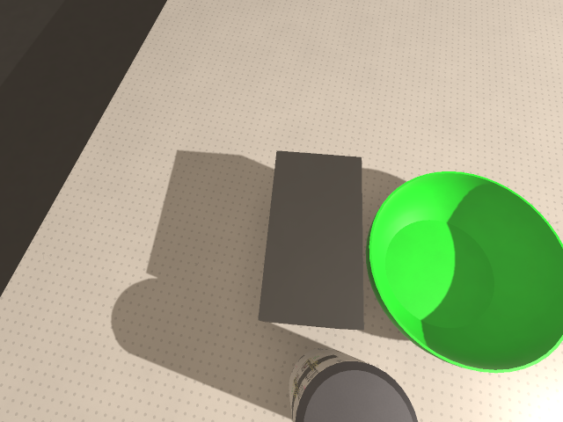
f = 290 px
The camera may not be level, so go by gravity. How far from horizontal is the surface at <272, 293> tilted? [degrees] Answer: 0°
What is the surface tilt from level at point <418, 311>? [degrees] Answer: 1°
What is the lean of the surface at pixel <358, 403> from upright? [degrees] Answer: 90°
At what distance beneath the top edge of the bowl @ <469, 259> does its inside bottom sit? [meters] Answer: 0.05 m
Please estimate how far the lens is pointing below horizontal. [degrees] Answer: 69°
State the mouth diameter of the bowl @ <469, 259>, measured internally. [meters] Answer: 0.17 m
